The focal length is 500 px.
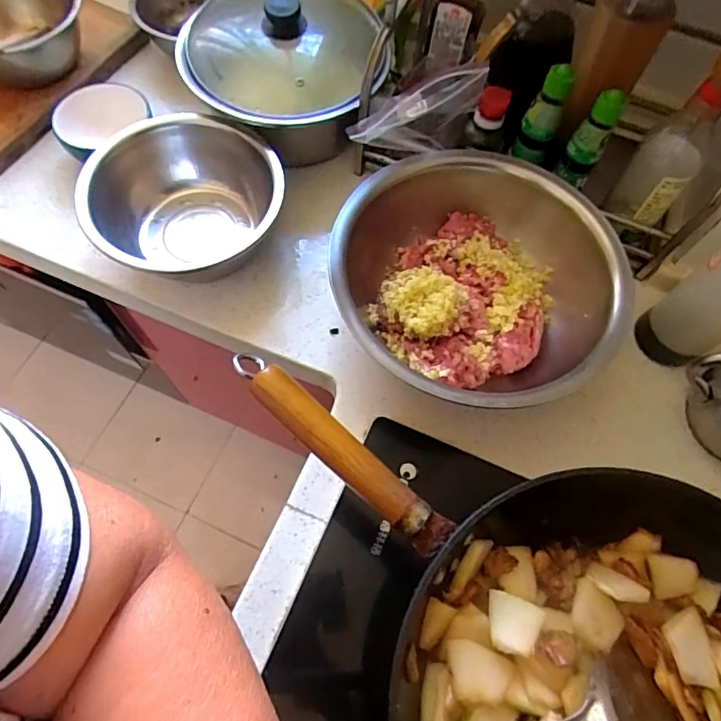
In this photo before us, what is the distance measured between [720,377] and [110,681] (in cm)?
58.6

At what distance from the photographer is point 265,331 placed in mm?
577

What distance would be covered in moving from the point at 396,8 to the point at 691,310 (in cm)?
44.6

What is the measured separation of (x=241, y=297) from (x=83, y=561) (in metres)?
0.437

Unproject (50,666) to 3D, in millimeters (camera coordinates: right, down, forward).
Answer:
(-110, 109, 178)

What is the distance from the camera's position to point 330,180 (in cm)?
68.7

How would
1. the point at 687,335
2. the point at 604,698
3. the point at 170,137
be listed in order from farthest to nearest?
1. the point at 170,137
2. the point at 687,335
3. the point at 604,698

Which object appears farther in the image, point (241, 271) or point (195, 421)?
point (195, 421)

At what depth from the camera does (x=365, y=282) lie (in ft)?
2.136

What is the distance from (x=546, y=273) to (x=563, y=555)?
0.329 metres

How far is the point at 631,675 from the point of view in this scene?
37.5 cm

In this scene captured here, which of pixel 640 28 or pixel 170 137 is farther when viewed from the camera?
pixel 170 137

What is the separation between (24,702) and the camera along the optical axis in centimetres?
18.0

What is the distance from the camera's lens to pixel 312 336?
0.581 meters

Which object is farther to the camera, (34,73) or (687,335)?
(34,73)

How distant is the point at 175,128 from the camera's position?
23.17 inches

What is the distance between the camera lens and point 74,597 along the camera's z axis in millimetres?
181

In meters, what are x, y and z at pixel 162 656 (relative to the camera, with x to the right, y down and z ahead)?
(-0.076, 0.114, 0.194)

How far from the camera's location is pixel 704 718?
360 millimetres

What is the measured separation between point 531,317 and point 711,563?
271mm

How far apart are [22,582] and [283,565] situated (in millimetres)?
340

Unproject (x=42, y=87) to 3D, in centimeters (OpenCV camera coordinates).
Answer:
(-40.5, -34.8, 64.0)

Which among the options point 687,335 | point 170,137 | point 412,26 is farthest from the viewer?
point 412,26
